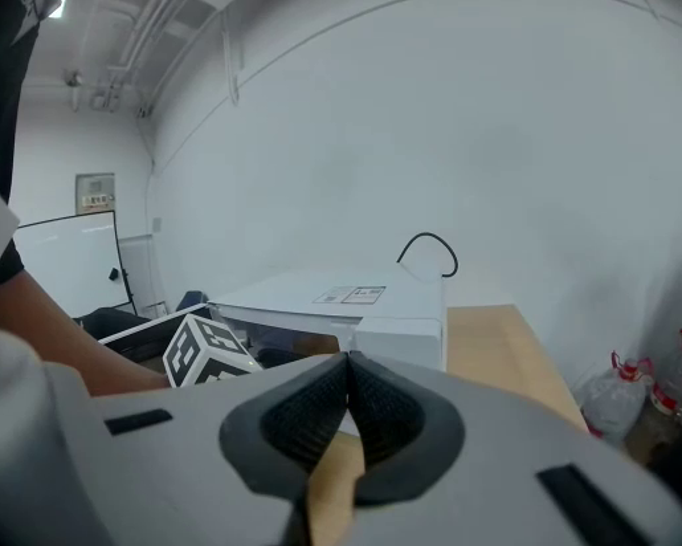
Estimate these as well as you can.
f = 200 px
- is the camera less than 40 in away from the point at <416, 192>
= Yes.
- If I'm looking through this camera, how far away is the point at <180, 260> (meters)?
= 1.546
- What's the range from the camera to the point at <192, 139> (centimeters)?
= 113.0
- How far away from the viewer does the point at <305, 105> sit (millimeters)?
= 717
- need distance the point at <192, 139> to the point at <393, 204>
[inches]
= 62.4
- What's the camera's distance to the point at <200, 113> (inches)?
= 40.7
